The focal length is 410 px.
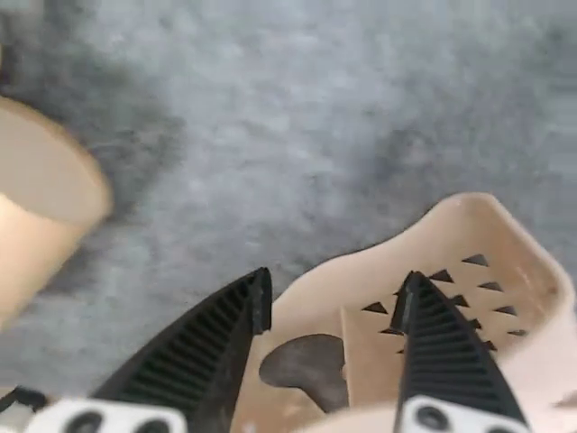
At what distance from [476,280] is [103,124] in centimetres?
16.3

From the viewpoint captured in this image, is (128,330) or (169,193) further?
(128,330)

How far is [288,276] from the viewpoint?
7.07 inches

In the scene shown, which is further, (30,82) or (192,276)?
(192,276)

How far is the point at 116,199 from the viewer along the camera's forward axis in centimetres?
16.8

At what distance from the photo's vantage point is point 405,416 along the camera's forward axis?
0.08 metres

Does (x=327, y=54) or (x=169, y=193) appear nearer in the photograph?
(x=327, y=54)

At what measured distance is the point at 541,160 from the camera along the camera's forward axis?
15.2cm

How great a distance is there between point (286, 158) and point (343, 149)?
0.02 m

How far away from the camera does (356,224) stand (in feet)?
0.55

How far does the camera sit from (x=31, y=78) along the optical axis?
149 millimetres

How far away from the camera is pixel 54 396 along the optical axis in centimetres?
21.8

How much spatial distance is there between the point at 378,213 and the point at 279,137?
0.05 meters

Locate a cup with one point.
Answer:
(35, 207)

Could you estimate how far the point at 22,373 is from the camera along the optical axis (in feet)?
0.69

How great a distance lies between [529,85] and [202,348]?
13.6cm

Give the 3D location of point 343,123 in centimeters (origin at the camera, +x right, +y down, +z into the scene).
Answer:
(1.7, -3.5, 15.0)

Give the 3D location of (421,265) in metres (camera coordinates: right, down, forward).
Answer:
(0.053, 0.021, 0.173)
